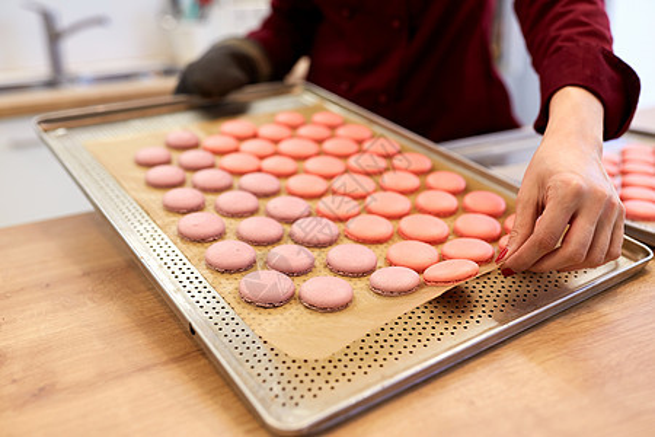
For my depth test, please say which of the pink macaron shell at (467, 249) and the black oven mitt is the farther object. The black oven mitt
